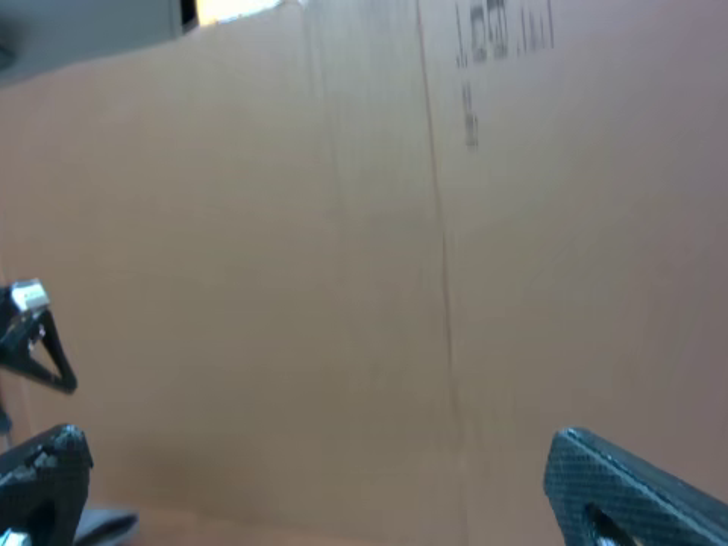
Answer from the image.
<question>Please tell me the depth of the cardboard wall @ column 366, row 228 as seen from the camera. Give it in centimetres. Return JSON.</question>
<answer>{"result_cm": 66.8}</answer>
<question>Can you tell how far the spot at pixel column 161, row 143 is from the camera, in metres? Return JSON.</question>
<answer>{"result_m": 0.747}</answer>
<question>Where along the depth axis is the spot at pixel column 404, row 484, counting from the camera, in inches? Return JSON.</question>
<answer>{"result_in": 27.2}</answer>
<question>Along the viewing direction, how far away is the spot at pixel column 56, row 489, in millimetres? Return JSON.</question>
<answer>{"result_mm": 79}</answer>
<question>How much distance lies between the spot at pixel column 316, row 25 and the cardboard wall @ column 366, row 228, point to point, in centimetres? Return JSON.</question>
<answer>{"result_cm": 28.3}</answer>
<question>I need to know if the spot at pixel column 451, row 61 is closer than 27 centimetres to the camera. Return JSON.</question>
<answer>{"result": false}</answer>
